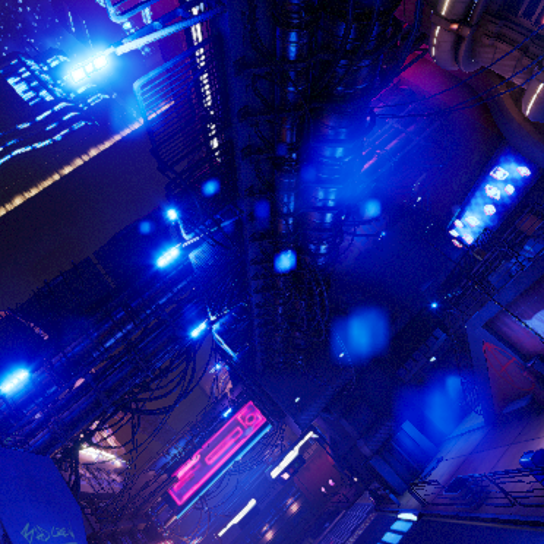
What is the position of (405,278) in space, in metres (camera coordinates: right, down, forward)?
(10.84, 0.32, 39.57)

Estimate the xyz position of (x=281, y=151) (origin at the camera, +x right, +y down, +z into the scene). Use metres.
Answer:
(0.23, -3.39, 12.73)

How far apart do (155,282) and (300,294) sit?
29.2 feet

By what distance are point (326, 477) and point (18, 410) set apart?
58248mm

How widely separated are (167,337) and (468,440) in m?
18.8

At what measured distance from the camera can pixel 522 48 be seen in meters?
18.2

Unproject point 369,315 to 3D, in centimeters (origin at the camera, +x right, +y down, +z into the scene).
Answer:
(774, 328, 3924)

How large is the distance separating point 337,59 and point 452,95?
86.0 ft

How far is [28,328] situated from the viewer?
2333 cm

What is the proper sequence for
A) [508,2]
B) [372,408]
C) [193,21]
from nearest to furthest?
[193,21]
[508,2]
[372,408]

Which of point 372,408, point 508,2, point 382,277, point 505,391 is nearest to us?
point 508,2

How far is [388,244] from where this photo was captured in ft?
134

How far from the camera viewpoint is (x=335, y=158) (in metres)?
13.7

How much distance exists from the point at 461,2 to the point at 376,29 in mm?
10796

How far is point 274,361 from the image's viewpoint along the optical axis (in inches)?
1371

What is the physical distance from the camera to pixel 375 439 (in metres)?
35.3

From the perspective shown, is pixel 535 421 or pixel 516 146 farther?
pixel 516 146

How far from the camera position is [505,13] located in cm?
1790

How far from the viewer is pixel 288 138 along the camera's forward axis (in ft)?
41.0

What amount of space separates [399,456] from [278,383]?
9.47 meters

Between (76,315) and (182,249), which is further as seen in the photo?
(182,249)

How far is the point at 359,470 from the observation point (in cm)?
5475

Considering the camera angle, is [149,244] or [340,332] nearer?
[149,244]
